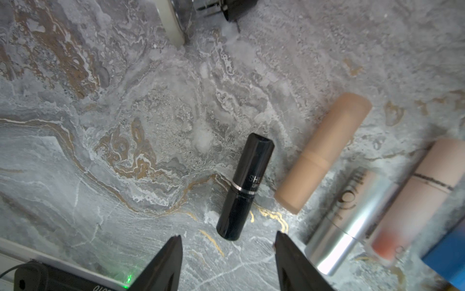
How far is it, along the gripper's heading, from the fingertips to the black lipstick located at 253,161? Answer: about 3.3 cm
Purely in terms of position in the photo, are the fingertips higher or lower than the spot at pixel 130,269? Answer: higher
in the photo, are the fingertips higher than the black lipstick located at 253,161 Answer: no
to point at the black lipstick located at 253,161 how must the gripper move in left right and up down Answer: 1.7 cm right / 3.1 cm up
